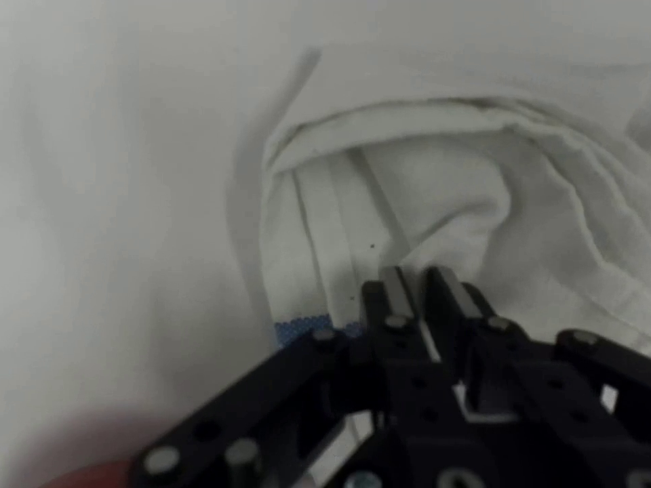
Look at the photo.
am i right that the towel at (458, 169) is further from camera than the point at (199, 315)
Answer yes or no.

No.

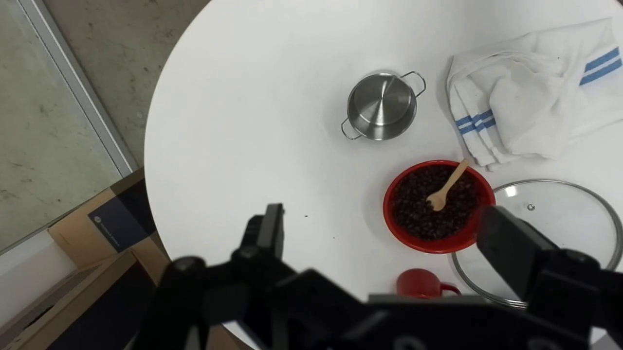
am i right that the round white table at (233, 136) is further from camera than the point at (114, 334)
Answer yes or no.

No.

